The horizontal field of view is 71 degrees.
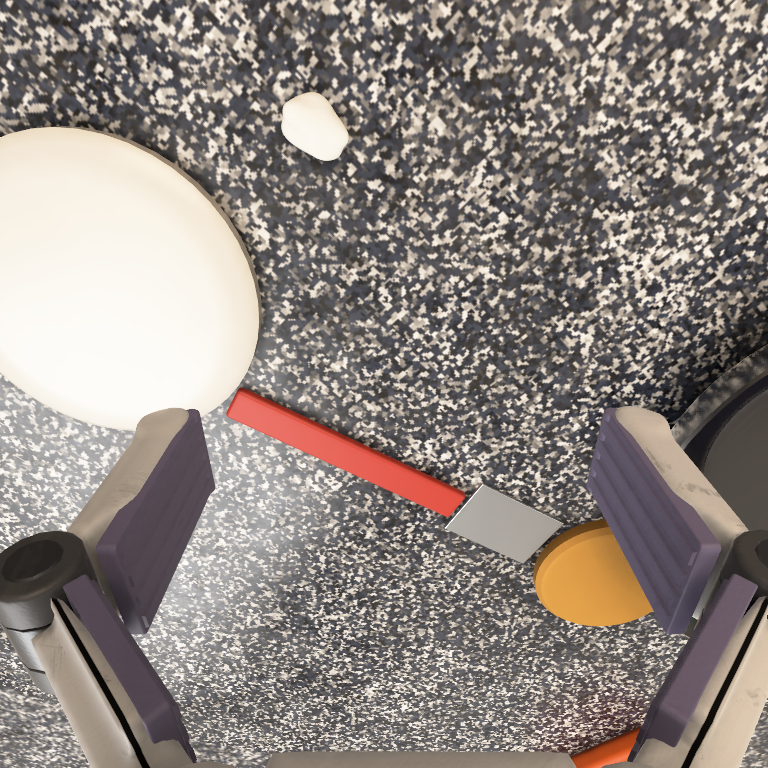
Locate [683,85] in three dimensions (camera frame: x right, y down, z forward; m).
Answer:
(0.157, -0.156, 0.282)

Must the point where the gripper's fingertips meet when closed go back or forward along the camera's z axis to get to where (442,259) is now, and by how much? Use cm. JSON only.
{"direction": "forward", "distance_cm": 19.6}

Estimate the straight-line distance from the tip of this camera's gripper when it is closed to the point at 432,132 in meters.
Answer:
0.224

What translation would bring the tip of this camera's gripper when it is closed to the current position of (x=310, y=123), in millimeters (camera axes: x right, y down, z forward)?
(-43, -155, 152)

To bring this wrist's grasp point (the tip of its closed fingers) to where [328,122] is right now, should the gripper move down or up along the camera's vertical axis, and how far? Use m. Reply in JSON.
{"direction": "up", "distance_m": 0.156}

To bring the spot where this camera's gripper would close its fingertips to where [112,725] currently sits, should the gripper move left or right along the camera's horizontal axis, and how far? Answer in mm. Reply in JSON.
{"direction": "left", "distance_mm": 40}

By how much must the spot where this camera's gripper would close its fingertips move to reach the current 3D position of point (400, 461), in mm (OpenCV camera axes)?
(8, 43, 273)

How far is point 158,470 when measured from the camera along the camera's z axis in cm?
10.9

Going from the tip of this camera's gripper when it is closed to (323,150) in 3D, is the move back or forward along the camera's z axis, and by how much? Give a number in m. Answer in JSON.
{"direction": "forward", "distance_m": 0.159}

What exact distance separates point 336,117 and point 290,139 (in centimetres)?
2.8

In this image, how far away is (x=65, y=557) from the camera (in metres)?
0.088

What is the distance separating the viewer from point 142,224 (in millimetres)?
309

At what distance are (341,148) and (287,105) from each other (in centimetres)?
3.5

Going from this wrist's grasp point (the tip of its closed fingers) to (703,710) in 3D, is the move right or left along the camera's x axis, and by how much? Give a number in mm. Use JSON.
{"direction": "right", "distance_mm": 36}

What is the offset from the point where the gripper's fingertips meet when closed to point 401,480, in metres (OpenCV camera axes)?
(0.009, 0.057, 0.272)

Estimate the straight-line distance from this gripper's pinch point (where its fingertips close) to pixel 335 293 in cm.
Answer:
22.4

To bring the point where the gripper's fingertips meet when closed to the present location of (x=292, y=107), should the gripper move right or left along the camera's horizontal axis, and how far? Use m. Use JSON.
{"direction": "left", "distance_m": 0.053}

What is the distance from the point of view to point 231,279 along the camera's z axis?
0.326 meters

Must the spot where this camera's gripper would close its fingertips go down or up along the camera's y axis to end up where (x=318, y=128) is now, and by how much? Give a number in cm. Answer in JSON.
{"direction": "up", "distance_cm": 15.3}

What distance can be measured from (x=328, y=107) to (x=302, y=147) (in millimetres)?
25
